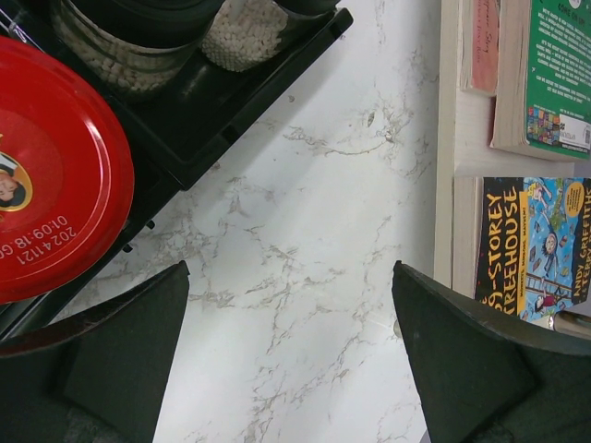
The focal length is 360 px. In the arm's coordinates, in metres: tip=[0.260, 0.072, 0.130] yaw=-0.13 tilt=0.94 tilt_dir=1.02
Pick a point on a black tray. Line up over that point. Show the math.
Black tray: pixel (179, 133)
Going straight down, the gripper lands at: (205, 246)
Error right in the picture ≈ -0.018 m
Error up in the picture ≈ 0.076 m
Picture right, in the arm's axes = (cos(yaw), sin(yaw)) = (cos(-0.13), sin(-0.13)) = (0.992, -0.130)
Picture up, in the arm's axes = (-sin(yaw), cos(yaw)) = (0.130, 0.992)
Move = error right × picture right + error up × picture up = -0.018 × (0.992, -0.130) + 0.076 × (0.130, 0.992) = (-0.008, 0.078) m
New position = tip + move = (0.260, 0.072) + (-0.008, 0.078) = (0.252, 0.150) m
Distance to move = √((-0.008)² + 0.078²) = 0.078 m
Lined up before moving (within 0.02 m)? 0.078 ≥ 0.02, so no
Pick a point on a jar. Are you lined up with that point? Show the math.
Jar: pixel (136, 51)
Going straight down, the gripper lands at: (205, 246)
Error right in the picture ≈ -0.053 m
Error up in the picture ≈ 0.091 m
Picture right, in the arm's axes = (cos(yaw), sin(yaw)) = (cos(-0.13), sin(-0.13)) = (0.992, -0.130)
Picture up, in the arm's axes = (-sin(yaw), cos(yaw)) = (0.130, 0.992)
Move = error right × picture right + error up × picture up = -0.053 × (0.992, -0.130) + 0.091 × (0.130, 0.992) = (-0.041, 0.097) m
New position = tip + move = (0.260, 0.072) + (-0.041, 0.097) = (0.219, 0.169) m
Distance to move = √((-0.041)² + 0.097²) = 0.105 m
Lined up (within 0.02 m)? 0.105 ≥ 0.02, so no
